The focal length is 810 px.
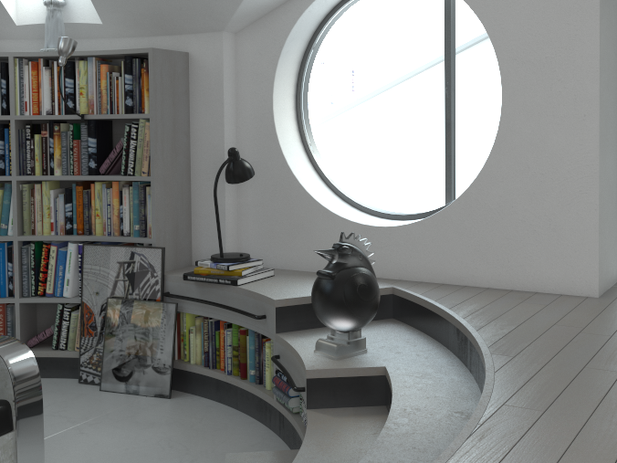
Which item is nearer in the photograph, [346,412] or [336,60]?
[346,412]

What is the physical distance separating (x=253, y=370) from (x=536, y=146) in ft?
6.38

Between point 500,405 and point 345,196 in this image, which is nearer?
point 500,405

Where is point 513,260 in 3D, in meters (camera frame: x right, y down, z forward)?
(1.09, 0.16, 4.28)

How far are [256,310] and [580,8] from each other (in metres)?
2.28

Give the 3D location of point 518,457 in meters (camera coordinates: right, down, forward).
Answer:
(0.55, 0.59, 2.13)

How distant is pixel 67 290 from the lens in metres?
5.23

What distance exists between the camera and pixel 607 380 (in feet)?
9.02

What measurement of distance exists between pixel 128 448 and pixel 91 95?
217 centimetres

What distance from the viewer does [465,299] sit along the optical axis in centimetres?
407

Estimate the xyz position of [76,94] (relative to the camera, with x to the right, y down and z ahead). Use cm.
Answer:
(-146, -86, 510)

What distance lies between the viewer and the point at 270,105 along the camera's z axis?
498 cm

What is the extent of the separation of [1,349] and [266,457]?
121 cm

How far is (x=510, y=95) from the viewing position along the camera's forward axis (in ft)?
13.7

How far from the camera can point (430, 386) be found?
129 inches

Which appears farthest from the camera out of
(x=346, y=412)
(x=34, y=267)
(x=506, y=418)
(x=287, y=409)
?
(x=34, y=267)

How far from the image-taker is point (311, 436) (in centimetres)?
326

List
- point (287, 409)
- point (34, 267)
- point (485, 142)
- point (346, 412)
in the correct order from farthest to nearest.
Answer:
1. point (485, 142)
2. point (34, 267)
3. point (287, 409)
4. point (346, 412)

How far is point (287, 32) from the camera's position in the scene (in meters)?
4.86

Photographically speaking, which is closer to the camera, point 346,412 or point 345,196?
point 346,412

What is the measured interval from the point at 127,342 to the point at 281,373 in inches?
49.6

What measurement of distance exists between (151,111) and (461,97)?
37.4m

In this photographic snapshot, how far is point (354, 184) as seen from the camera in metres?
25.2
